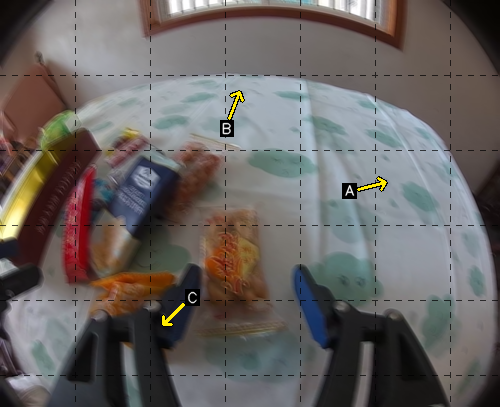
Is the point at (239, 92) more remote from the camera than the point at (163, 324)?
Yes.
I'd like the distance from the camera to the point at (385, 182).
17.8 cm.
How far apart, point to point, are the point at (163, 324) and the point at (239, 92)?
37.7 cm.
